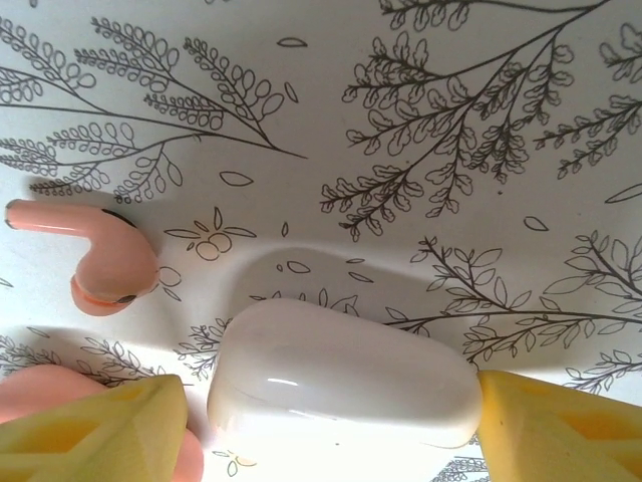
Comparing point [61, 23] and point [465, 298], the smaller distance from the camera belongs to point [61, 23].
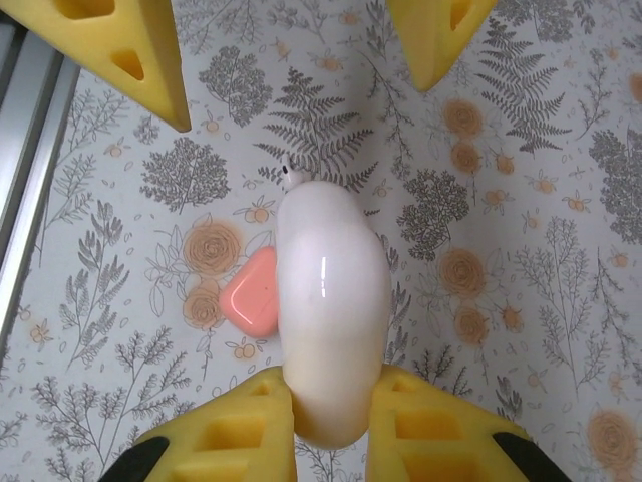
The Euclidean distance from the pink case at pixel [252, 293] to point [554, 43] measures 416 millimeters.
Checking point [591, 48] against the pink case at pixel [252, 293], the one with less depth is the pink case at pixel [252, 293].
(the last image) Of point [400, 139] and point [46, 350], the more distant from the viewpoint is point [400, 139].
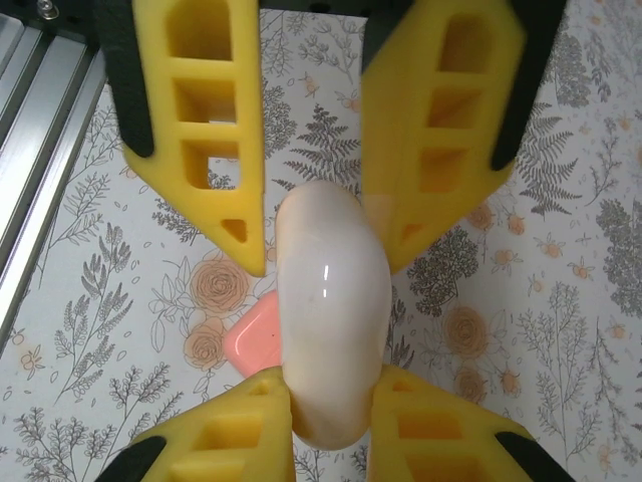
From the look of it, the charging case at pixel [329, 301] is 66 millimeters from the camera.
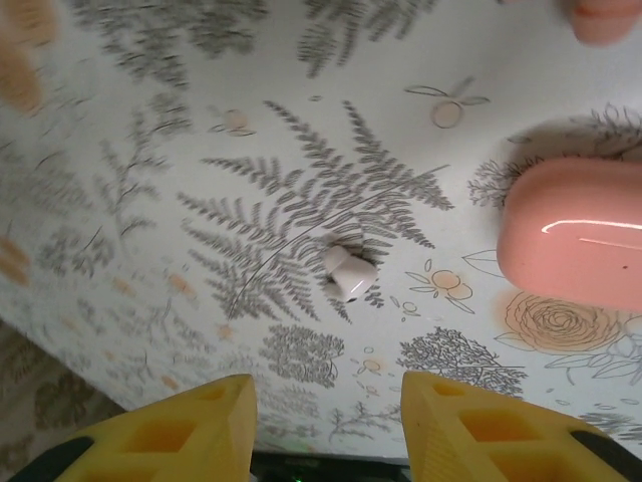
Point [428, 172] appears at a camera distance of 127 millimeters.
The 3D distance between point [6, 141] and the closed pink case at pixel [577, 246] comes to 258 millimeters.
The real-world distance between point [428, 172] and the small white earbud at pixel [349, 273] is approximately 50 millimeters.
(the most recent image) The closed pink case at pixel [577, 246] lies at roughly 101 millimeters from the camera.
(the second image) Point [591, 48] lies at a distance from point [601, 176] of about 159 millimeters.
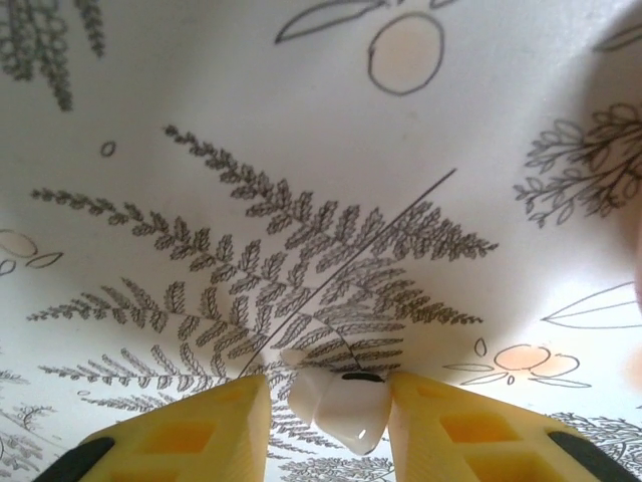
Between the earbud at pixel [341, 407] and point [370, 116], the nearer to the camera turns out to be point [370, 116].
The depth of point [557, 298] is 66 millimeters.
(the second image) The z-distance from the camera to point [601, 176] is 377 millimeters.
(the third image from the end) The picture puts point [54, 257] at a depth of 246 millimeters.
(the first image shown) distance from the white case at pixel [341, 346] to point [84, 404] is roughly 51 millimeters
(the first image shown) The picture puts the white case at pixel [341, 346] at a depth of 77 millimeters.
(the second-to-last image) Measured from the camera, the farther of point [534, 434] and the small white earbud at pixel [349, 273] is the small white earbud at pixel [349, 273].
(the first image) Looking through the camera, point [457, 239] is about 82 millimeters away.
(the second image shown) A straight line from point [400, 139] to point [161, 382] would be 262 millimeters long.
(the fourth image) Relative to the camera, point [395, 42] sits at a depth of 105 millimeters.
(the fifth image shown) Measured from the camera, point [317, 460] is 141 millimeters away.
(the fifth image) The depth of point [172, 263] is 70 millimeters.
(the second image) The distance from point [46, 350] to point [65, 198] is 101 millimeters.
